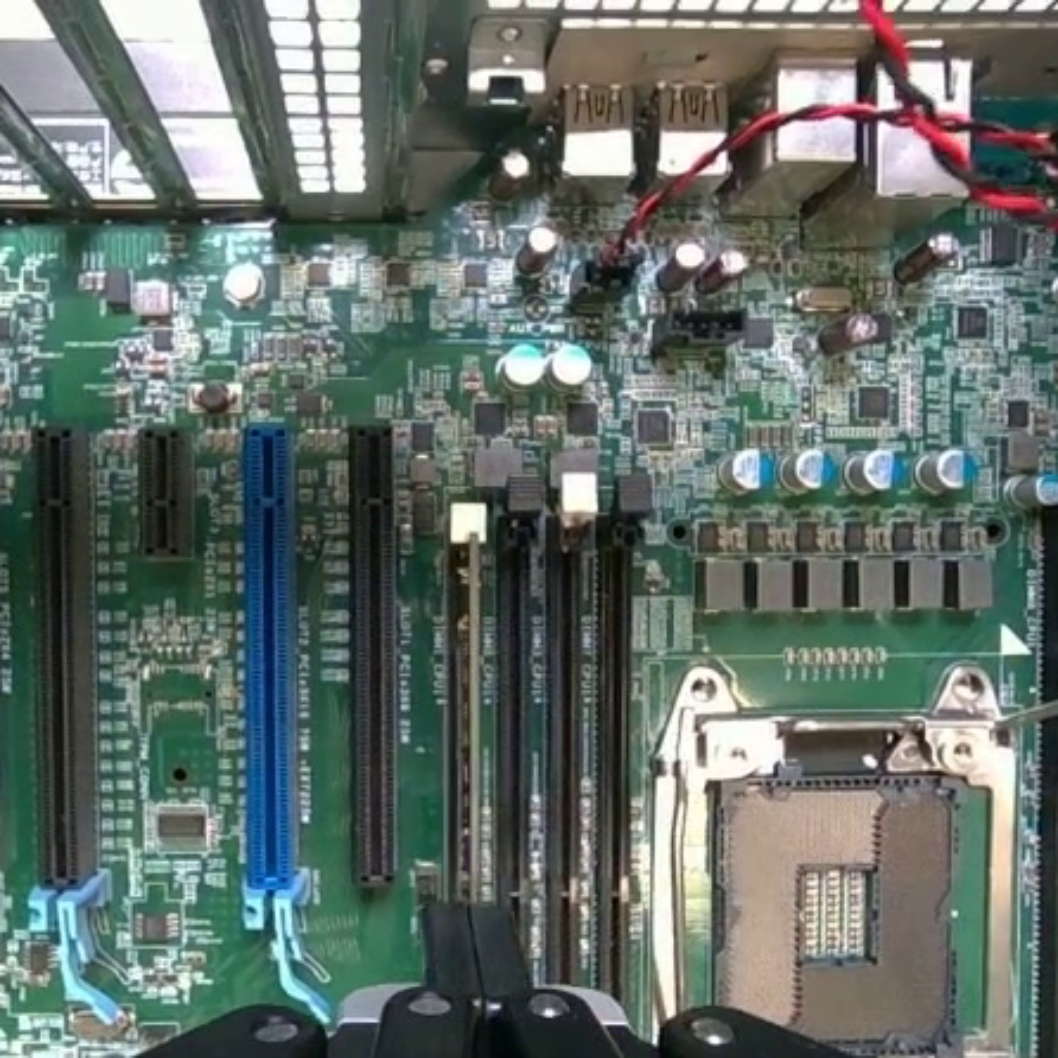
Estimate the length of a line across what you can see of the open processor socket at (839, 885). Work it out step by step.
Real span: about 7.7 cm
Endpoints: (653, 887), (1011, 884)
Apparent span = sqrt((1011 - 653)^2 + (887 - 884)^2) = 358 px
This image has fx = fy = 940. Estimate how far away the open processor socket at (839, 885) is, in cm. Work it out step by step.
Depth = focal length * real span / apparent span = 940 * 7.7 / 358 = 20.2 cm
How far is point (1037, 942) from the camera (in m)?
0.197
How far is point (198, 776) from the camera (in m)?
0.192
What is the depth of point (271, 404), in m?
0.191
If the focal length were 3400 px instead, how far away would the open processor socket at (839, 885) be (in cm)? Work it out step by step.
Depth = focal length * real span / apparent span = 3400 * 7.7 / 358 = 73.1 cm
